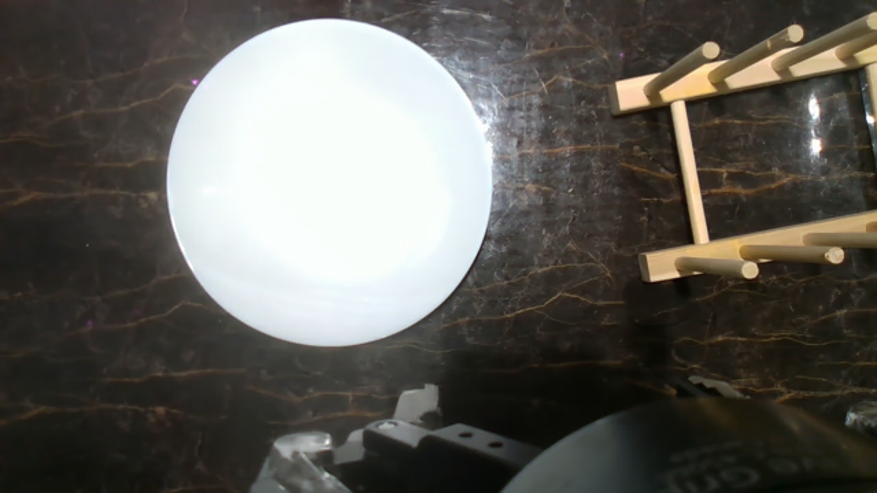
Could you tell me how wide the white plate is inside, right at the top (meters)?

approx. 0.192 m

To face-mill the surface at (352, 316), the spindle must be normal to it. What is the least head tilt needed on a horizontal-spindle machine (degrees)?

approx. 60 degrees

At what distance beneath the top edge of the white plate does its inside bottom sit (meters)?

approx. 0.025 m

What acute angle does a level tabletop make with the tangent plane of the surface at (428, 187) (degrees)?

approx. 13 degrees

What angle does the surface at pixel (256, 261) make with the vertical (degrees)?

approx. 66 degrees

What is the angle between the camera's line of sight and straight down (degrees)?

approx. 2 degrees

